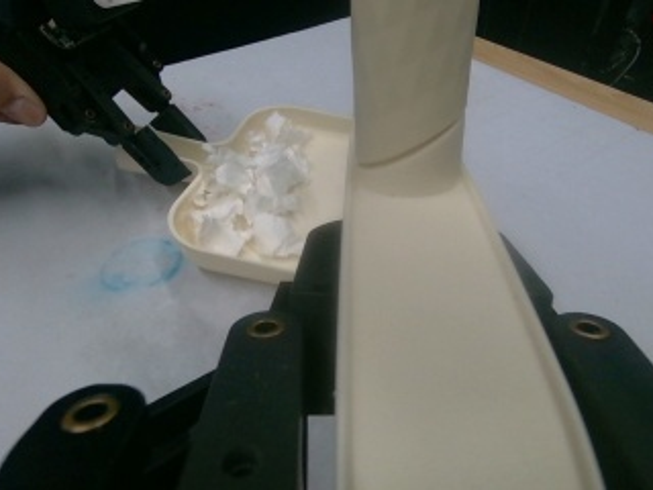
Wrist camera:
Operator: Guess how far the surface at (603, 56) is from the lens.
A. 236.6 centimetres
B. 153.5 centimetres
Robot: B
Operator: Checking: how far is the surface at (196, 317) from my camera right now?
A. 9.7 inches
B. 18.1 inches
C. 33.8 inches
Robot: A
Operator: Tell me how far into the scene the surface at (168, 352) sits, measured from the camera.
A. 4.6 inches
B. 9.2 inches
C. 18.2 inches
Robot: B
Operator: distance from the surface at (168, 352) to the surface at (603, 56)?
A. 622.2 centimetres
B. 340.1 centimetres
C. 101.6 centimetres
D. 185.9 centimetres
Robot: D
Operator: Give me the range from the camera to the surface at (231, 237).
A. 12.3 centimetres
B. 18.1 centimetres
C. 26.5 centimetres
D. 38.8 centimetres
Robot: C
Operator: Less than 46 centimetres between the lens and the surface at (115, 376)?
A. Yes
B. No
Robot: A
